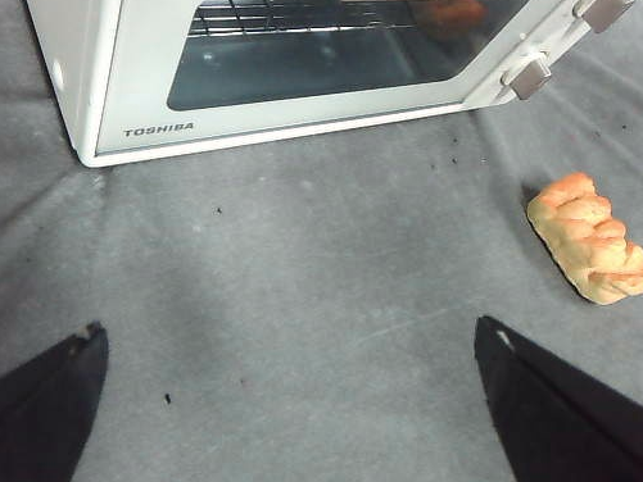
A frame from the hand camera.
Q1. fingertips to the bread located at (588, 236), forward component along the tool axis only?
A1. Around 29.7 centimeters to go.

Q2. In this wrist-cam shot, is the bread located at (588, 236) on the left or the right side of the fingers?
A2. Looks like right.

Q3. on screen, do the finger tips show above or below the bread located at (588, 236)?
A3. In the frame, the finger tips are below the bread located at (588, 236).

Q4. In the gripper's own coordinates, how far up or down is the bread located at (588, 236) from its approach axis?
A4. It's 11.1 centimeters down in the gripper's frame.

